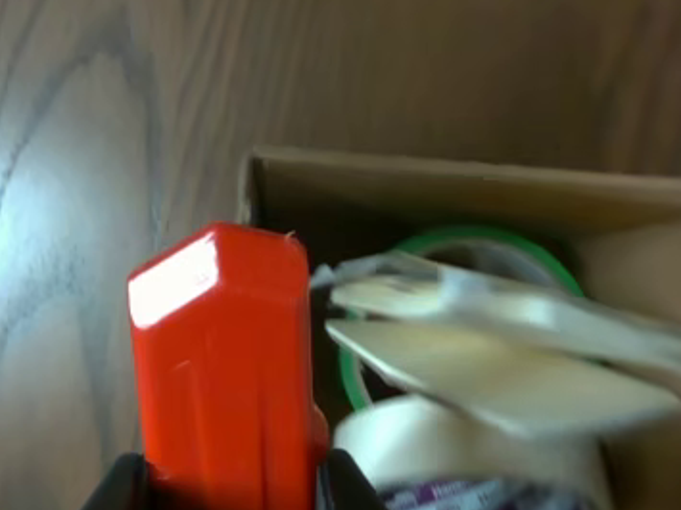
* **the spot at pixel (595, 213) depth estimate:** 21 cm
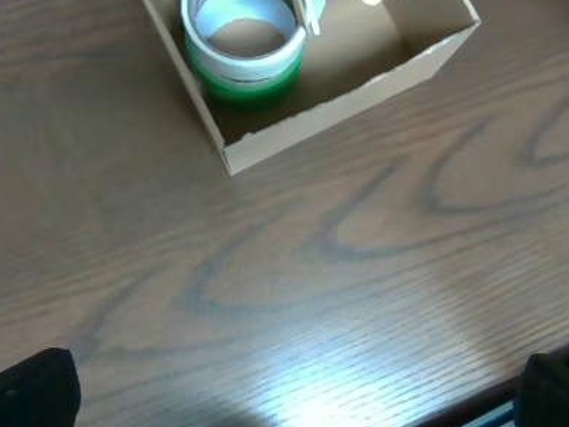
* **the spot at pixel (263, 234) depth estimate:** 39 cm
